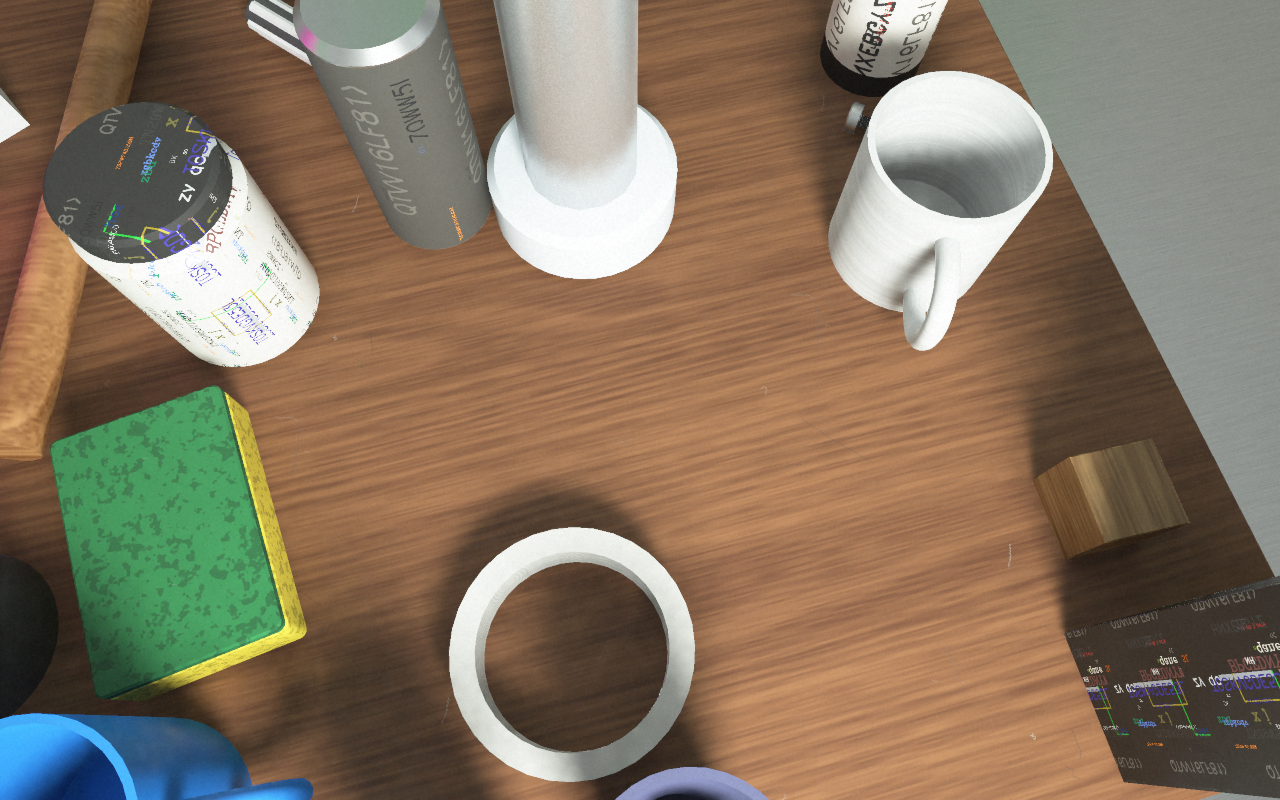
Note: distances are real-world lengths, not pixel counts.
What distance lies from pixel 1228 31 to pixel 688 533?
1.402m

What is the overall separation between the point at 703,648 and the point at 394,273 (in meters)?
0.228

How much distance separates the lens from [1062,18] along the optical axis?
1.320 metres

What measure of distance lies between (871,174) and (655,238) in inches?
4.17

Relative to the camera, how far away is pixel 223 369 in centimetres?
40.9

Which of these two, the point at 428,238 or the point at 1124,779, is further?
the point at 428,238

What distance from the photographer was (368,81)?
12.48 inches

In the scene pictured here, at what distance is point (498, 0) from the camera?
30.3 cm

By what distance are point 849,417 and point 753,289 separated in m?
0.077

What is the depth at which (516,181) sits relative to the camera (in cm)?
40.6

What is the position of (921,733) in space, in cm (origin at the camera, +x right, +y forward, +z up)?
(11.4, 35.6, -13.5)

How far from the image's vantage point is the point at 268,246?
1.178 ft

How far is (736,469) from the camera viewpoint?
1.294ft

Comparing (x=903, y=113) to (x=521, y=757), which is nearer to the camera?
(x=521, y=757)

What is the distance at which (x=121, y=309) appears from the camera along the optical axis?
1.377 feet

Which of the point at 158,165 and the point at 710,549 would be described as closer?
the point at 158,165

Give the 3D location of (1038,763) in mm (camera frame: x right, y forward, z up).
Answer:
(159, 353, -145)
